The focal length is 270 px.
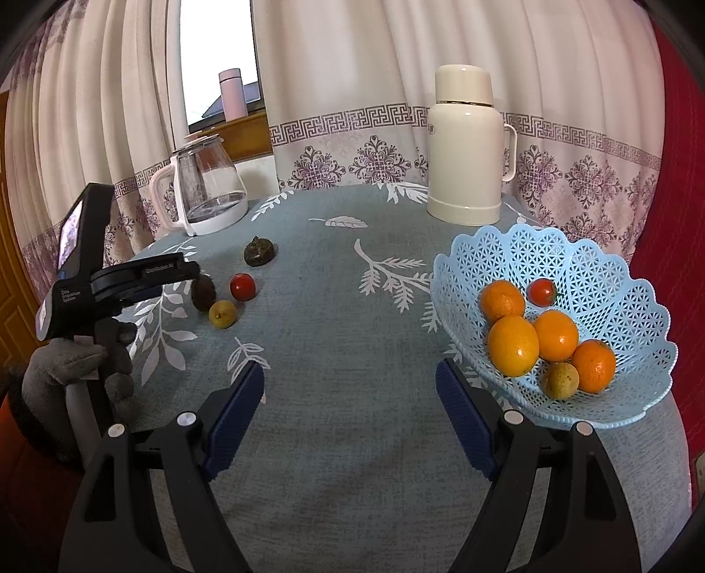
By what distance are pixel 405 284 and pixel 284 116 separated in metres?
0.494

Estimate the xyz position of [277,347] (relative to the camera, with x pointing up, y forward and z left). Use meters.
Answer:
(-0.048, 0.219, 0.061)

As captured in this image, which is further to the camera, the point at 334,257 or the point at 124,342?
the point at 334,257

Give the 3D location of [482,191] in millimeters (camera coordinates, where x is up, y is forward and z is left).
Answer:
(144, 345, -194)

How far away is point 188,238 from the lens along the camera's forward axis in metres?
0.486

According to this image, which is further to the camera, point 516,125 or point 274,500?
point 516,125

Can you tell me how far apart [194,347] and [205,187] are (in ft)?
1.230

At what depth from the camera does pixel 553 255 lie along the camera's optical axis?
0.720ft

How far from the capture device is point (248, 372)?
0.322ft

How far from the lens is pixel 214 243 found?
0.420 meters

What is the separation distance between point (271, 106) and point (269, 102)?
1.1 centimetres

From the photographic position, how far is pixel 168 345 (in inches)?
9.05

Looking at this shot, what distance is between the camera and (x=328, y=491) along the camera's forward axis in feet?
0.389

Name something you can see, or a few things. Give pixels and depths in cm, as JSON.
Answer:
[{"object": "tablecloth", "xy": [334, 308], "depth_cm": 25.1}, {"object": "blue basket", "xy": [573, 264], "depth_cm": 20.6}]

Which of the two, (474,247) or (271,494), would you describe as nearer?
(271,494)

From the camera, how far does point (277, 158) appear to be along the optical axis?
0.564 meters

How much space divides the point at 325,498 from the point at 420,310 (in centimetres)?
17.0

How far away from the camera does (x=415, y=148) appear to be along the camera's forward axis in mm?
538
